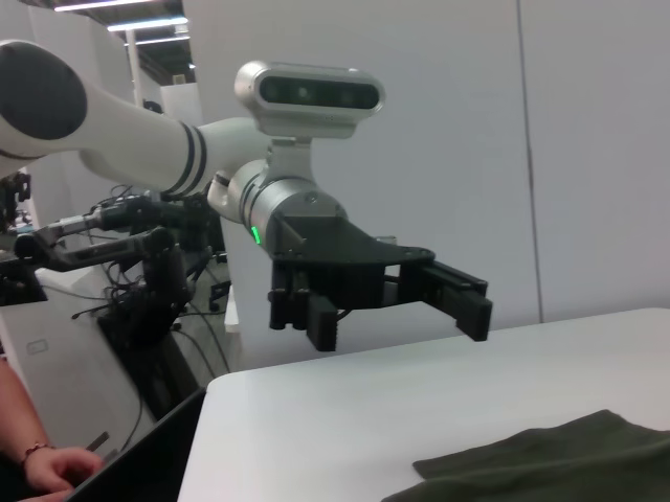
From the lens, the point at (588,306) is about 85.5 cm away.
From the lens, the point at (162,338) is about 170.4 cm away.
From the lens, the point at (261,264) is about 80.8 cm away.
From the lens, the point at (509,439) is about 53.2 cm away.
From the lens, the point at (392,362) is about 75.0 cm away.
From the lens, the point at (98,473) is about 58.6 cm away.
